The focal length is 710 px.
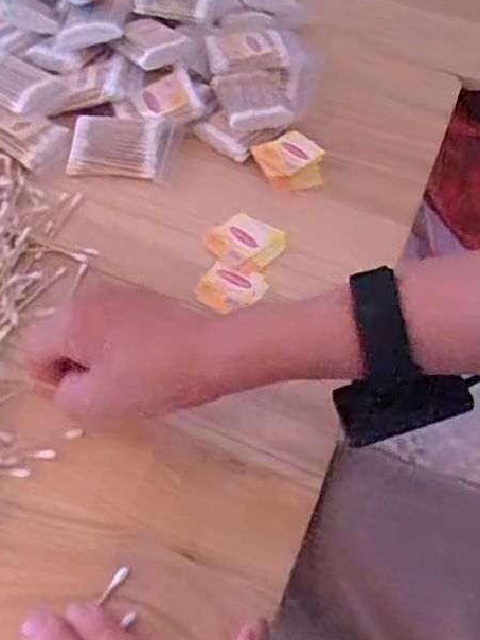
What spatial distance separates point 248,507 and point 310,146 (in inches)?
12.54

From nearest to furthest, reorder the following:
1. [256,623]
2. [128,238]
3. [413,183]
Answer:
[256,623] < [128,238] < [413,183]

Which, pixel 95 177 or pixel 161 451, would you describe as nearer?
pixel 161 451

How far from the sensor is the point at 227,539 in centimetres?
42.7

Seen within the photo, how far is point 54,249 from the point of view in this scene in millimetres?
537

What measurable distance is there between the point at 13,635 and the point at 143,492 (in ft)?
0.321

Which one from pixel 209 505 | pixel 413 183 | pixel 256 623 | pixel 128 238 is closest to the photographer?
pixel 256 623

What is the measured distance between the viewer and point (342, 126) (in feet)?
2.142

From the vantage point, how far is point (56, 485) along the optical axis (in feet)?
1.432

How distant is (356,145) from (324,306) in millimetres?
329

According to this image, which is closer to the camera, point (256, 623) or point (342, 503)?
point (256, 623)

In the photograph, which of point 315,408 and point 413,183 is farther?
point 413,183

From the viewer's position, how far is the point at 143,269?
54.1cm

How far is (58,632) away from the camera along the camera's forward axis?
379 millimetres

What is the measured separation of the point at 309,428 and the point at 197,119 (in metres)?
0.297

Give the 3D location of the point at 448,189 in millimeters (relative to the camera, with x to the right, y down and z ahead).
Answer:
(328, -205, 1102)

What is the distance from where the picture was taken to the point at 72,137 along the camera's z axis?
598 mm

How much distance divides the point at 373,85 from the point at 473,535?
44.3 centimetres

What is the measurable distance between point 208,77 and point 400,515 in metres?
0.413

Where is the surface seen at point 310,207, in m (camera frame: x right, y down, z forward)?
(0.059, -0.094, 0.585)

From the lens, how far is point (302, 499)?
1.452ft

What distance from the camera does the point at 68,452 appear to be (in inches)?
17.62

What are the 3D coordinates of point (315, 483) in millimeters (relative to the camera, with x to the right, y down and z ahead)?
(46, 99, 450)
